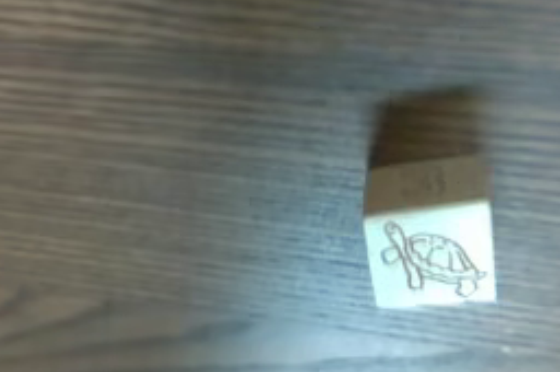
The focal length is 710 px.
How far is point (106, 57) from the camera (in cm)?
20.5
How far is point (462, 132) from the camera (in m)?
0.19
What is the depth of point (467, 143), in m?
0.19
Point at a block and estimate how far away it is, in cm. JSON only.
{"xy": [429, 243], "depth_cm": 17.6}
